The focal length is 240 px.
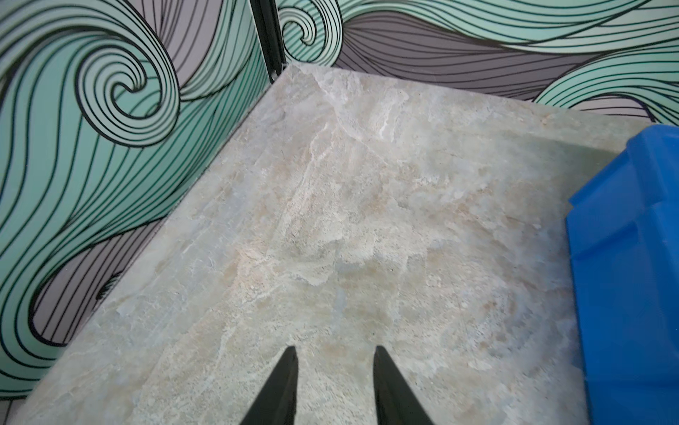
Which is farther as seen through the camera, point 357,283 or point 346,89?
point 346,89

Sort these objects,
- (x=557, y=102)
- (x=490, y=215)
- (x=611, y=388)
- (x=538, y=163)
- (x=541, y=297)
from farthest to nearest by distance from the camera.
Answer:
(x=557, y=102)
(x=538, y=163)
(x=490, y=215)
(x=541, y=297)
(x=611, y=388)

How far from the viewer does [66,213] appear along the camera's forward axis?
23.0 centimetres

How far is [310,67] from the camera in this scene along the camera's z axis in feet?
1.394

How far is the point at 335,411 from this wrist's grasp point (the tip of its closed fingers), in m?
0.123

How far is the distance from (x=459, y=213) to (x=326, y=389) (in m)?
0.209

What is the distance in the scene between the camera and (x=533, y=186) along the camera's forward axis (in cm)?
27.9

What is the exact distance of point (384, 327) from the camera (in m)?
0.210

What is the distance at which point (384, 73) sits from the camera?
1.380 ft

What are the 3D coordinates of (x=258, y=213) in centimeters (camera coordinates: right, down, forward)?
(-8.8, -0.6, 27.6)

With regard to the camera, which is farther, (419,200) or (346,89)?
(346,89)

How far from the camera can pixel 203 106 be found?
0.351 meters

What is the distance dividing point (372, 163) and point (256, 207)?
15.2 centimetres

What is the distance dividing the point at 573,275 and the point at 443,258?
11.5cm

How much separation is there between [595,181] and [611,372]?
150 millimetres

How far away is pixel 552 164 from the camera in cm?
29.5

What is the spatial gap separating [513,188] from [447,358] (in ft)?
0.654

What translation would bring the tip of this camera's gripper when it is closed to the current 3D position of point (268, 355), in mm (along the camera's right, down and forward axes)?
(-55, 58, 109)

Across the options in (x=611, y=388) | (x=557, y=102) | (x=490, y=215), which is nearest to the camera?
(x=611, y=388)

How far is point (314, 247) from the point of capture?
0.251 metres

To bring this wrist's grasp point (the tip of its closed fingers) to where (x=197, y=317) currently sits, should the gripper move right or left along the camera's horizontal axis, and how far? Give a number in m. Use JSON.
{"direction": "left", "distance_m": 0.127}

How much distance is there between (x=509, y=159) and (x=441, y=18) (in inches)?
8.56

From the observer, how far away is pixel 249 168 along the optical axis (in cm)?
31.0

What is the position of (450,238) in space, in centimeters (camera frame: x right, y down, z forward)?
(12.1, 2.0, 25.0)

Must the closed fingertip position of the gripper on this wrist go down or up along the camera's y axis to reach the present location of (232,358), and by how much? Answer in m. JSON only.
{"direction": "down", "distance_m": 0.060}

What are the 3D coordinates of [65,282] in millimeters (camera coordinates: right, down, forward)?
(-274, 60, 242)
